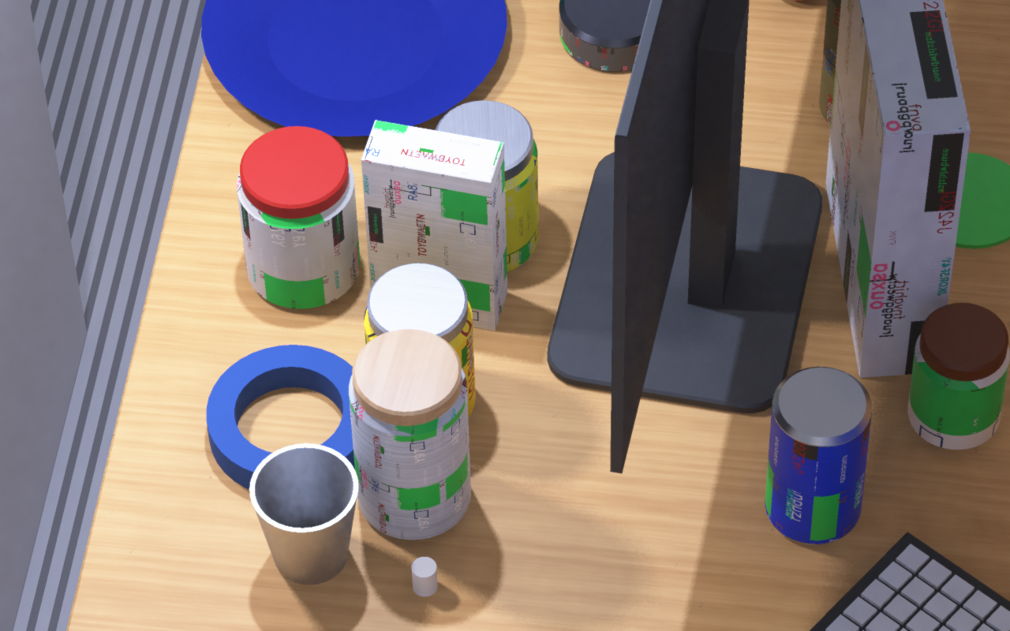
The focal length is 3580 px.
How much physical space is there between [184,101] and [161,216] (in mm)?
158

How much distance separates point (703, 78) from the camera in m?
2.373

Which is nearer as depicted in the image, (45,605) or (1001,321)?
(1001,321)

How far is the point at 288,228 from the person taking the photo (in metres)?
2.500

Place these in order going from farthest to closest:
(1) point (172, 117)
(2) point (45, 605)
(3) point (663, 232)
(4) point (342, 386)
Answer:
(1) point (172, 117) → (2) point (45, 605) → (4) point (342, 386) → (3) point (663, 232)

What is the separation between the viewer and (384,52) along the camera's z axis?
272.7cm

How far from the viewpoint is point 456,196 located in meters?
2.454

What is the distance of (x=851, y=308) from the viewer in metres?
2.550

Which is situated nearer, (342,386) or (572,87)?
(342,386)

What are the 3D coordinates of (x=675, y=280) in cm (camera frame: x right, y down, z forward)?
(12.3, -2.5, 257.7)

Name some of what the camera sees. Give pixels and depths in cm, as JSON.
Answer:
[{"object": "box", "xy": [895, 173], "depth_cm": 235.7}, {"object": "monitor", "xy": [719, 248], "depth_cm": 250.7}]

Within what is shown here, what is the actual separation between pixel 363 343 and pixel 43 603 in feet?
2.960

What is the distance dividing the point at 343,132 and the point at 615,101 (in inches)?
8.22

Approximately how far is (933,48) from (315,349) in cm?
48.8

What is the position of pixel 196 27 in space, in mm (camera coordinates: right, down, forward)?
(-329, -308, 3813)

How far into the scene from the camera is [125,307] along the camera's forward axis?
3.578 metres

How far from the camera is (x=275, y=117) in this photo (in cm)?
266.7

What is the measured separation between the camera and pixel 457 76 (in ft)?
8.849
